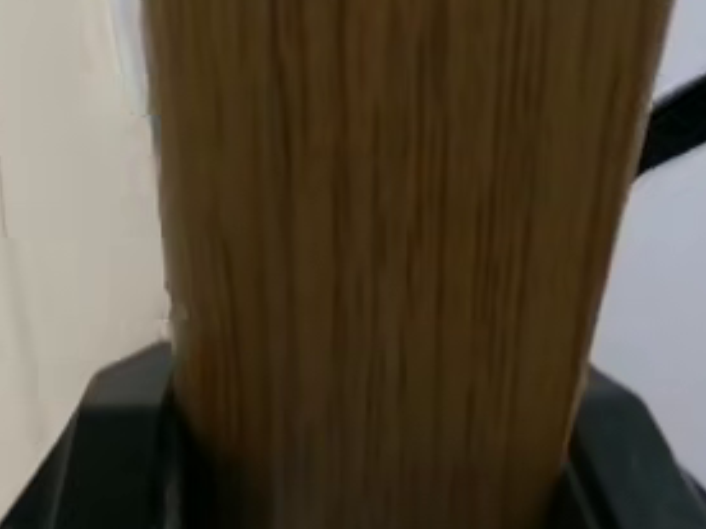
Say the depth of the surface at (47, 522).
6.4 centimeters

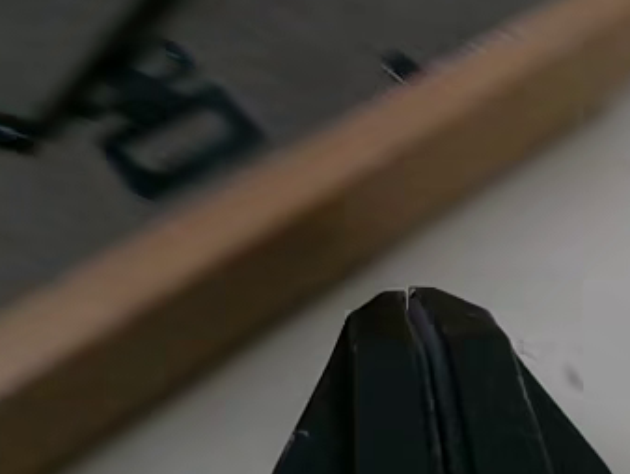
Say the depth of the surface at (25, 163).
11.3 centimeters

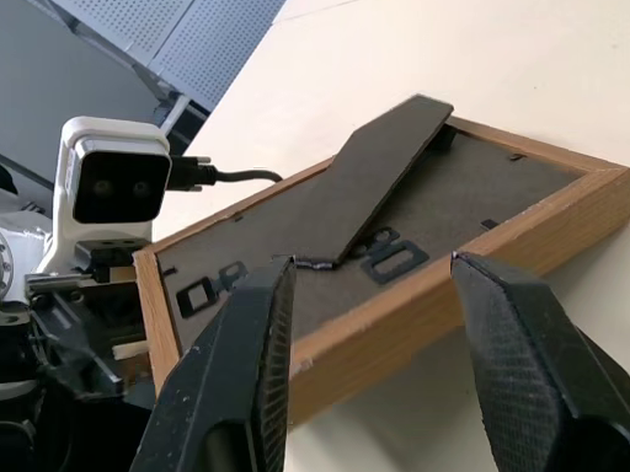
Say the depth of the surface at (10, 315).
30.8 centimeters

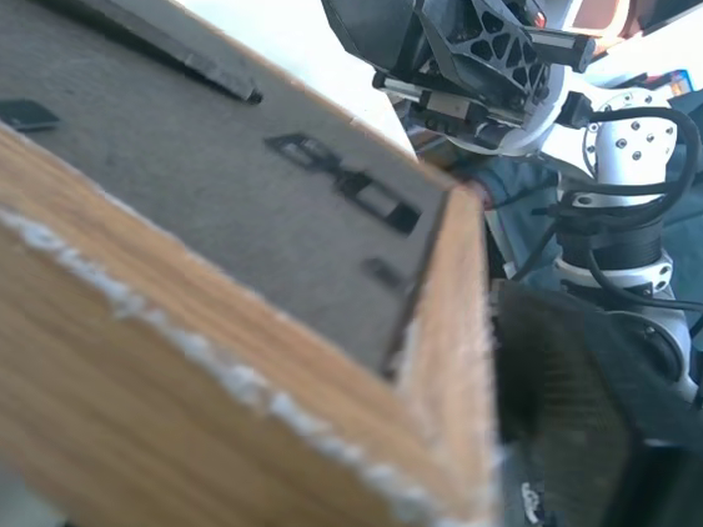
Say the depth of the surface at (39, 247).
4.5 centimeters

